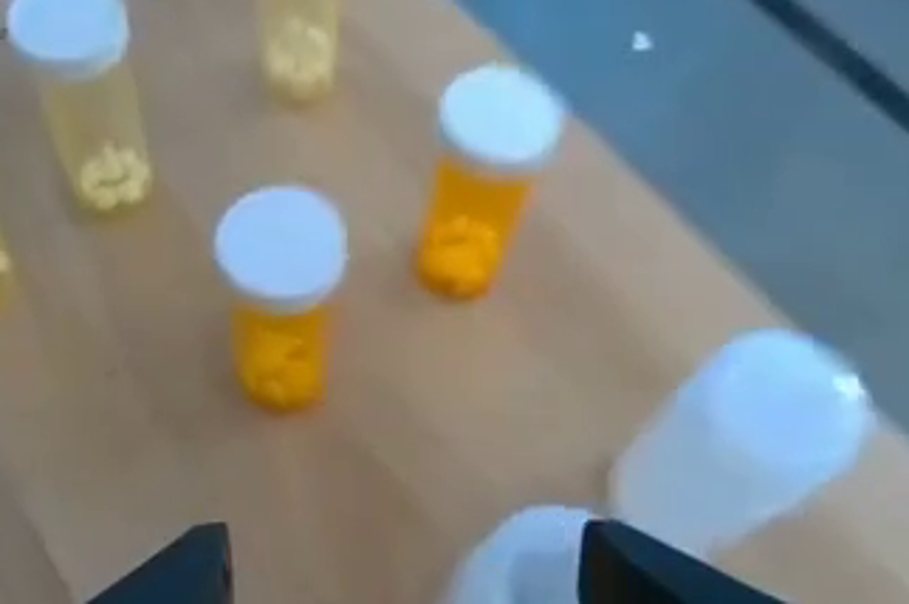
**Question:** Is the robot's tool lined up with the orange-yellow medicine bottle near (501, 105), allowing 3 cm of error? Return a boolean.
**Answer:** False

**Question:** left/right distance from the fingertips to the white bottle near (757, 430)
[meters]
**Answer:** Right: 0.070 m.

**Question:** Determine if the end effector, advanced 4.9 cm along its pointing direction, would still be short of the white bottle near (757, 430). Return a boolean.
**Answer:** True

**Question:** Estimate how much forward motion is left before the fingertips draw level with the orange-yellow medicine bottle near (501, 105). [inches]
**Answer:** 4.5 in.

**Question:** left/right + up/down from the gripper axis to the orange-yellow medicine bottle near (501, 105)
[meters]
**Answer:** Right: 0.026 m, then up: 0.046 m.

